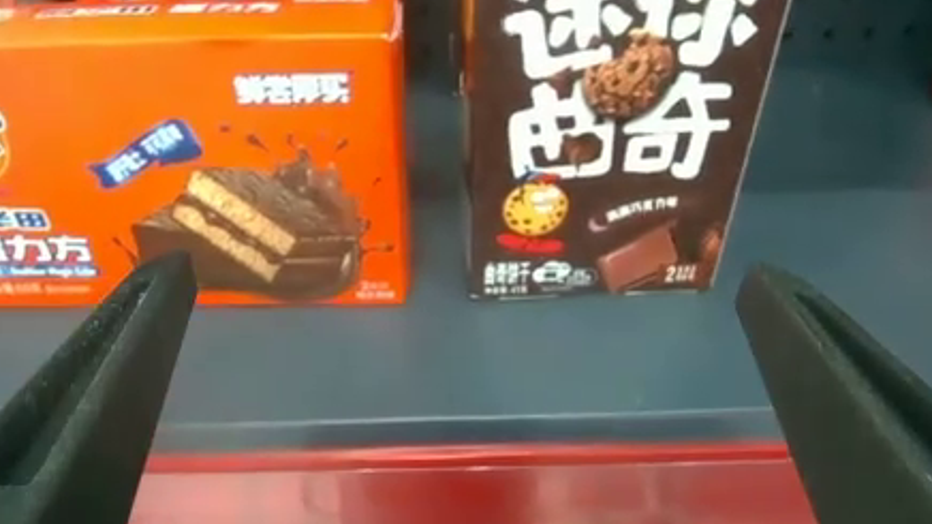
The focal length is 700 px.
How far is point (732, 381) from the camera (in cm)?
22.5
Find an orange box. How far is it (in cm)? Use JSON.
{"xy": [133, 152], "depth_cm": 22.0}
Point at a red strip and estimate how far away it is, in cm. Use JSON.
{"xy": [411, 505], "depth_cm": 21.2}
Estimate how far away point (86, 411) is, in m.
0.09
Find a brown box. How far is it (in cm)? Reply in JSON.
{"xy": [625, 110], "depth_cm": 21.1}
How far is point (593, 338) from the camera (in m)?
0.24
